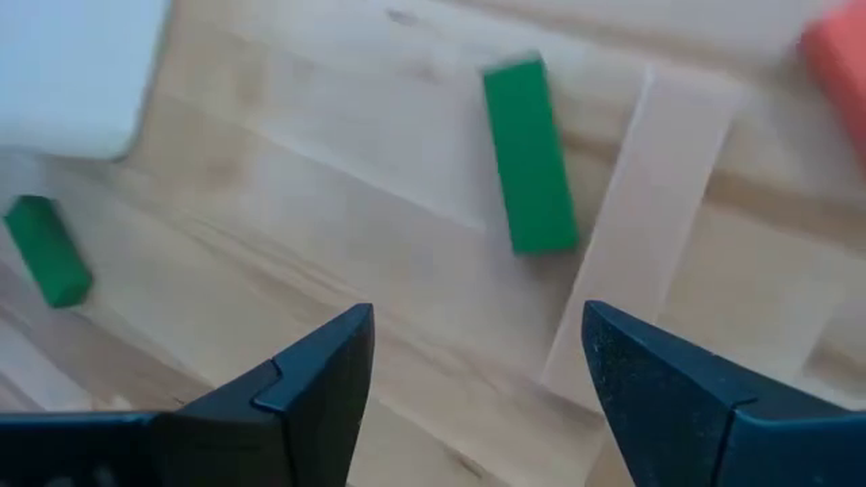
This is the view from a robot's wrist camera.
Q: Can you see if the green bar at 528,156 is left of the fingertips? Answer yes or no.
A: no
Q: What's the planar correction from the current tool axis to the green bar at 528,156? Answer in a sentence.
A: To center the green bar at 528,156 on the tool axis, the gripper moves 0.023 m right and 0.028 m up.
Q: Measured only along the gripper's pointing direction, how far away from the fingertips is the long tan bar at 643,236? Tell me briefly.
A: Looks like 0.049 m.
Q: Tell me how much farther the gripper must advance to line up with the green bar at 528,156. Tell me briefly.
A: Approximately 0.074 m.
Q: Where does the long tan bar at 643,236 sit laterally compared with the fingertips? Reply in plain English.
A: 0.060 m right to line up with the long tan bar at 643,236.
